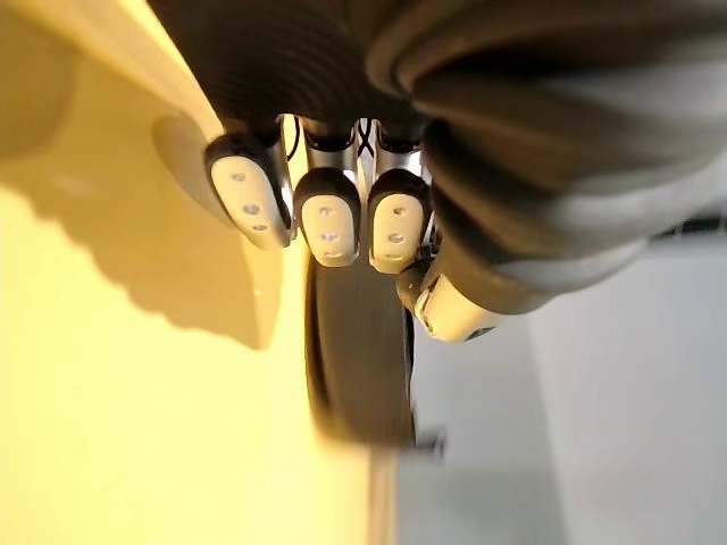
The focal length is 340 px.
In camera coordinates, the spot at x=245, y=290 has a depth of 141 mm.
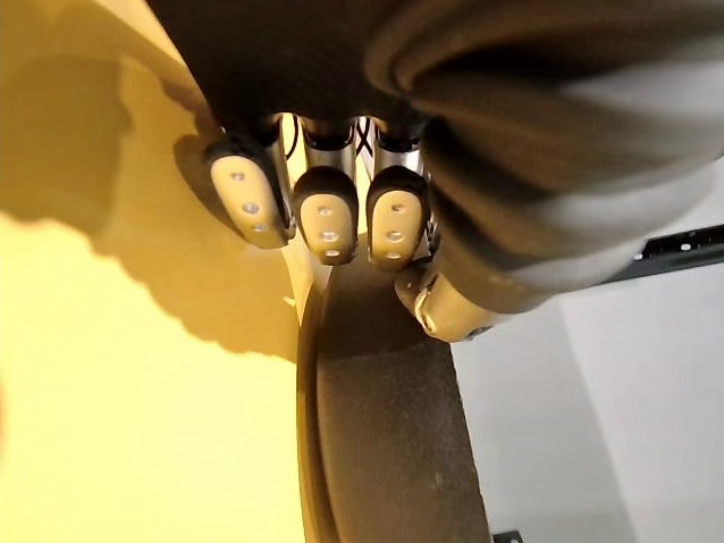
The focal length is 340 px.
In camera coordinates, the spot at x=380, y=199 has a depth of 94 mm.
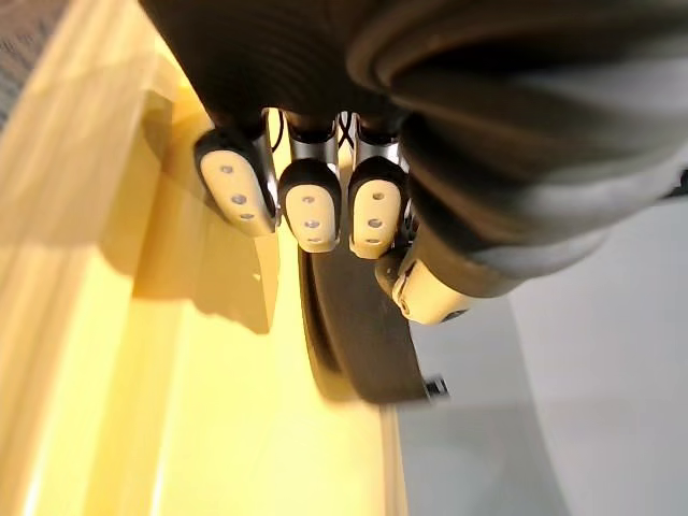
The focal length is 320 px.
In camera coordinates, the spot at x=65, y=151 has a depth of 86 mm.
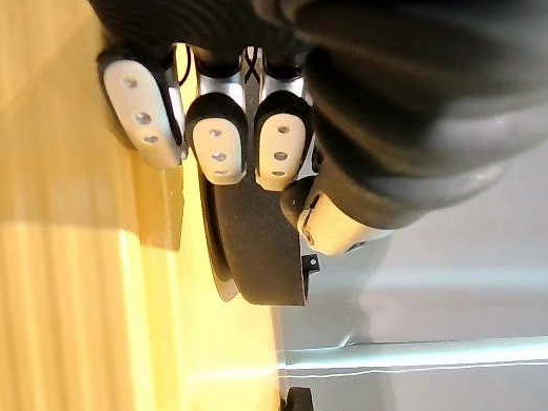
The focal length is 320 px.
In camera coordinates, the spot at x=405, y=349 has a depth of 846 mm.
